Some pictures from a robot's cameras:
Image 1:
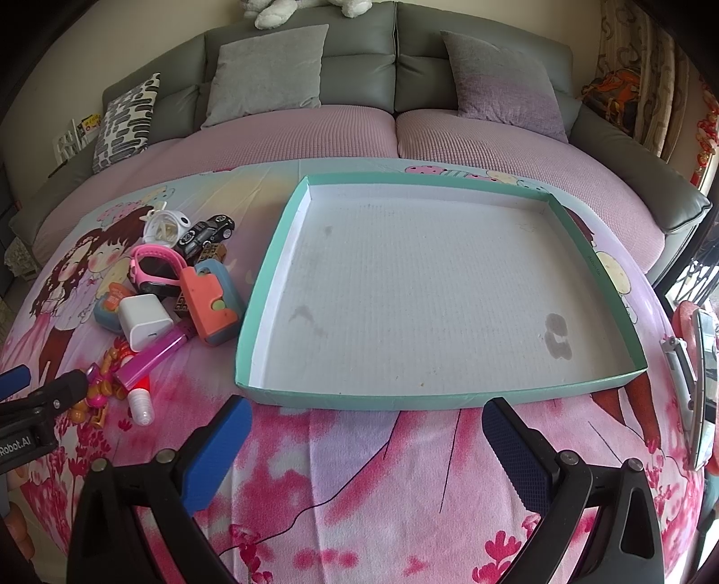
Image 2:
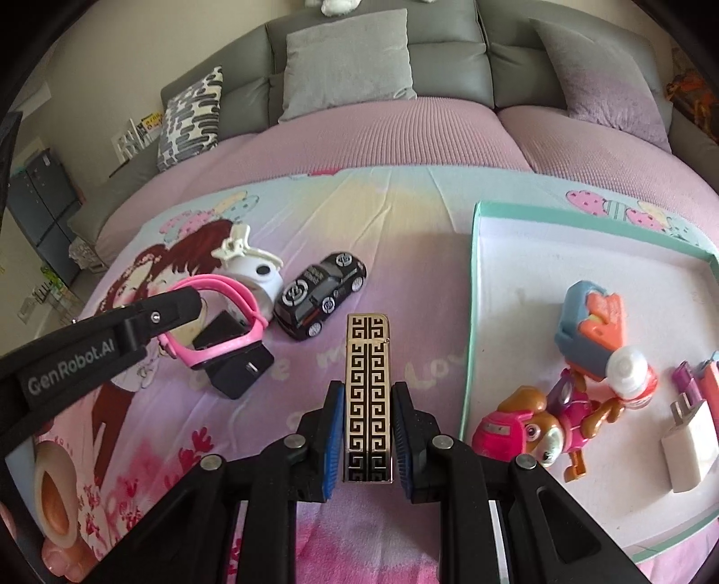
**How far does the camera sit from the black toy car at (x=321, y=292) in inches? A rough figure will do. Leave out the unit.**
7

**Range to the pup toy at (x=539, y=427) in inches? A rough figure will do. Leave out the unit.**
4

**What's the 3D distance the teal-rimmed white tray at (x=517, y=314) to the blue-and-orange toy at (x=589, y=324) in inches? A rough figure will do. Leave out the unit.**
2

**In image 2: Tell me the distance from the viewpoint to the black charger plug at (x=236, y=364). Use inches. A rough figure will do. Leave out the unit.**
6

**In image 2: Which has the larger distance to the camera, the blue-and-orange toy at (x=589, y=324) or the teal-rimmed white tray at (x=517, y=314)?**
teal-rimmed white tray

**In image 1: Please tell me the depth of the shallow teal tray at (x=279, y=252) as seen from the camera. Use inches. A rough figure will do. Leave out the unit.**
8

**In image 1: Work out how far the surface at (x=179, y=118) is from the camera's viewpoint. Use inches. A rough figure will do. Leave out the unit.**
28

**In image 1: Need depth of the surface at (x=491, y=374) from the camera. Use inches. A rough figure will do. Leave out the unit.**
6

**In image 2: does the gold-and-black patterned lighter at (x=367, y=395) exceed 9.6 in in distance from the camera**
No.

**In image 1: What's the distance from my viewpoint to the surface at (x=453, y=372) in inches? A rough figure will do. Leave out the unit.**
7

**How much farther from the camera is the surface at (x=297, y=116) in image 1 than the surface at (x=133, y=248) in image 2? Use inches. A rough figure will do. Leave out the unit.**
8

